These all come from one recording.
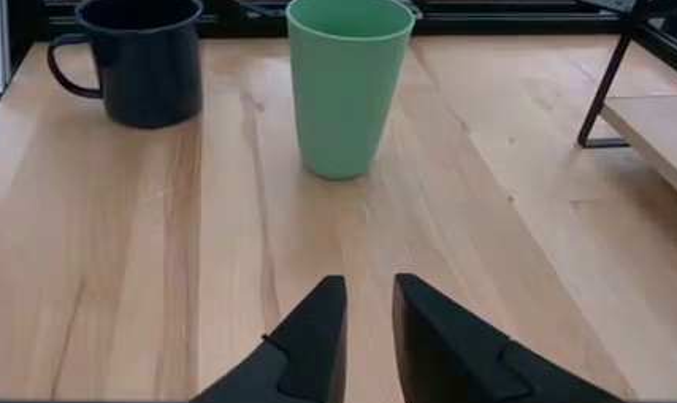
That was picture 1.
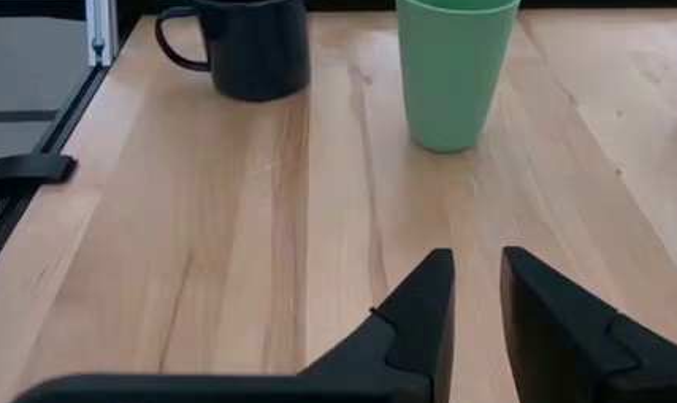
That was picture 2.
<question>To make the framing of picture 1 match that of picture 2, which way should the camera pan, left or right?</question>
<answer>left</answer>
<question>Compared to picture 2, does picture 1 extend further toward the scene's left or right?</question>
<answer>right</answer>
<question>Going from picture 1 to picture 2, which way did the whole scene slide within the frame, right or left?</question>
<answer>right</answer>
